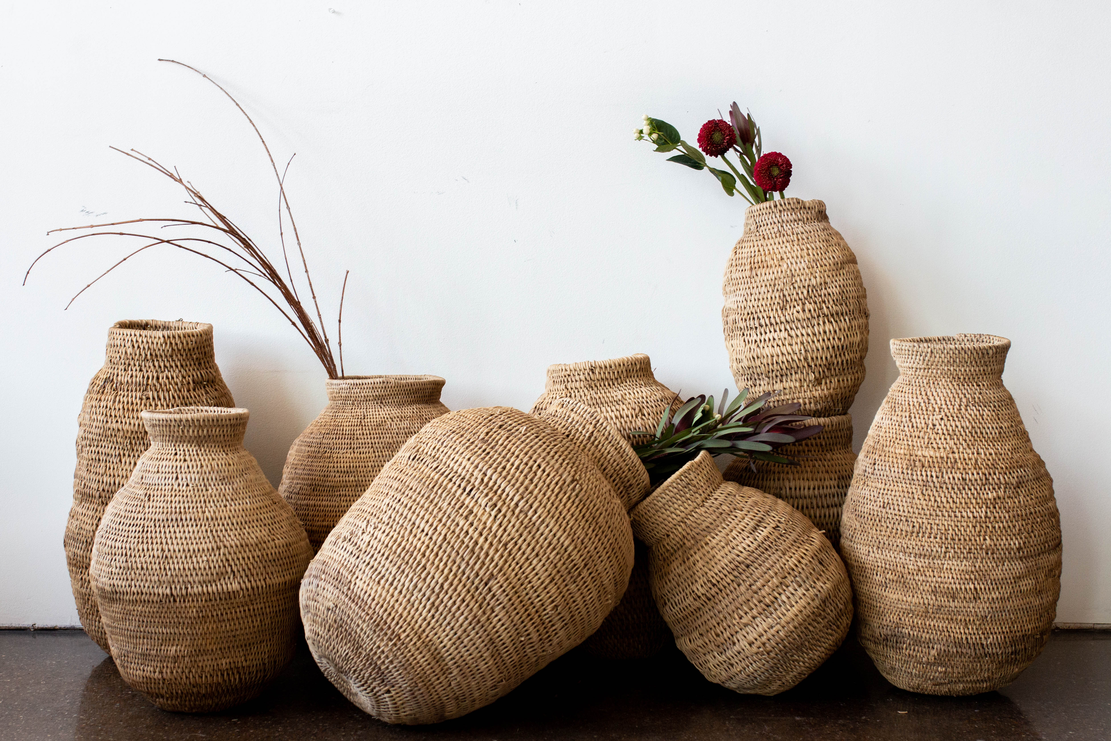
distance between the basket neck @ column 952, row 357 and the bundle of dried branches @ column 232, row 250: 0.91 m.
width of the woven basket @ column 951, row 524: 0.23 m.
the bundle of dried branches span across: 0.38 m.
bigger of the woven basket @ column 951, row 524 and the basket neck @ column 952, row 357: The woven basket.
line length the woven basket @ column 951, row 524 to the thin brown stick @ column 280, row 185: 0.92 m.
